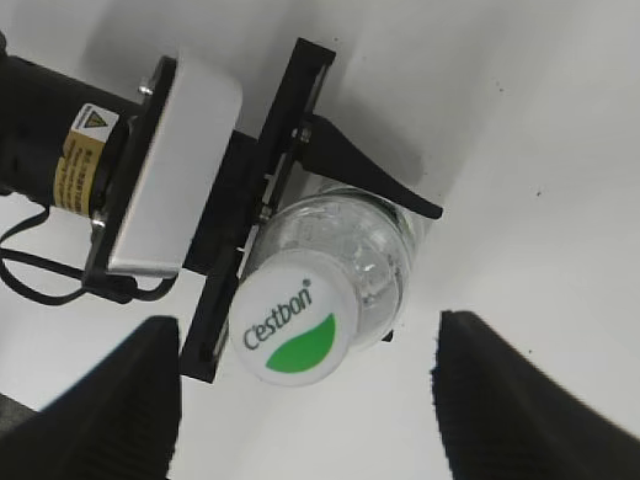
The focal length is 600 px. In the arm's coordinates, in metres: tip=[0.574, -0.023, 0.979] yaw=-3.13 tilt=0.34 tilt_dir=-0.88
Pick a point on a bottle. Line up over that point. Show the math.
Bottle: pixel (328, 271)
Going straight down, the gripper lands at: (328, 323)
Error right in the picture ≈ -0.001 m
Error up in the picture ≈ 0.011 m
Picture right, in the arm's axes = (cos(yaw), sin(yaw)) = (cos(-3.13), sin(-3.13)) = (-1.000, -0.012)
Picture up, in the arm's axes = (-sin(yaw), cos(yaw)) = (0.012, -1.000)
Move = error right × picture right + error up × picture up = -0.001 × (-1.000, -0.012) + 0.011 × (0.012, -1.000) = (0.001, -0.011) m
Goal = tip + move = (0.574, -0.023) + (0.001, -0.011) = (0.575, -0.034) m
Length of the move = √(0.001² + (-0.011)²) = 0.011 m
Lined up already (within 0.02 m)? 0.011 < 0.02, so yes
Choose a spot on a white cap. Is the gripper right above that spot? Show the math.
White cap: pixel (294, 312)
Going straight down, the gripper lands at: (328, 323)
Error right in the picture ≈ -0.008 m
Error up in the picture ≈ 0.002 m
Picture right, in the arm's axes = (cos(yaw), sin(yaw)) = (cos(-3.13), sin(-3.13)) = (-1.000, -0.012)
Picture up, in the arm's axes = (-sin(yaw), cos(yaw)) = (0.012, -1.000)
Move = error right × picture right + error up × picture up = -0.008 × (-1.000, -0.012) + 0.002 × (0.012, -1.000) = (0.008, -0.002) m
Goal = tip + move = (0.574, -0.023) + (0.008, -0.002) = (0.582, -0.025) m
Length of the move = √(0.008² + (-0.002)²) = 0.008 m
Lined up (within 0.02 m)? 0.008 < 0.02, so yes
